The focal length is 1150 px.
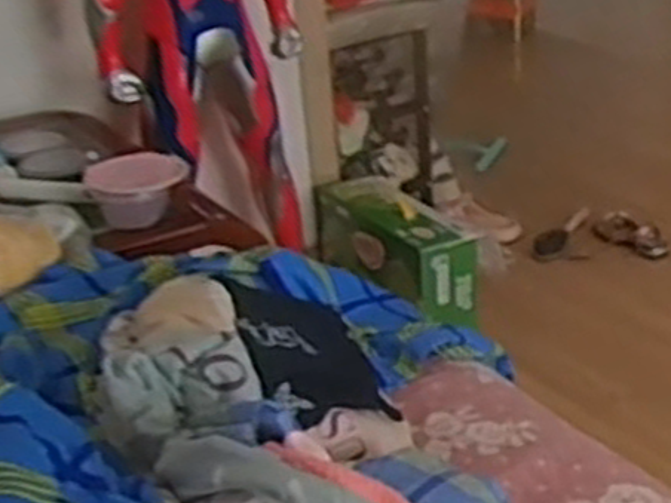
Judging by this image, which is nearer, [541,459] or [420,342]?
[541,459]

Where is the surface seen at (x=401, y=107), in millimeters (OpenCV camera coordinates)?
(155, -335, 2695)

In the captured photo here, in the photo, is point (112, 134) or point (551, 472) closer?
point (551, 472)

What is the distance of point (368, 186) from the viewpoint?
8.236 ft

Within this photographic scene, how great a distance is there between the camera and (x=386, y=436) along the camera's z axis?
1.005 m

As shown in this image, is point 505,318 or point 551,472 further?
point 505,318

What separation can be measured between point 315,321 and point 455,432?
0.552ft

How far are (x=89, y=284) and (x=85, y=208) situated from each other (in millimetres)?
364

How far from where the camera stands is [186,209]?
1541 mm

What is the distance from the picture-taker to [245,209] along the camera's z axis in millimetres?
2230

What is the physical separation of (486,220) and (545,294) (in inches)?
15.10

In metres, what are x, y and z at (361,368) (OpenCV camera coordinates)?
(0.024, 0.109, 1.066)

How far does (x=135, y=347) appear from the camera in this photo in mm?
893

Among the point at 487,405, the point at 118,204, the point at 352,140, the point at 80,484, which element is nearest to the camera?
the point at 80,484

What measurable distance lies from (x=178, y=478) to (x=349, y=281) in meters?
0.583

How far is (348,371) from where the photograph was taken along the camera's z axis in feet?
3.393

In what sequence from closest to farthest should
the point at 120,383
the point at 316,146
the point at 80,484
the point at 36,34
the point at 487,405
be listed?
1. the point at 80,484
2. the point at 120,383
3. the point at 487,405
4. the point at 36,34
5. the point at 316,146

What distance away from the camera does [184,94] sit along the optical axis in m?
1.869

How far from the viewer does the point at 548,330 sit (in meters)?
2.284

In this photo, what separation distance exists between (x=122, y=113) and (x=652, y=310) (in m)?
1.097

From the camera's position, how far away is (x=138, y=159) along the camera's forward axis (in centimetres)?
156.5

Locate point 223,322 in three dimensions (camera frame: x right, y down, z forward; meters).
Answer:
(-0.088, 0.058, 0.940)

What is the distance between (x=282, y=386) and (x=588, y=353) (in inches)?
53.31
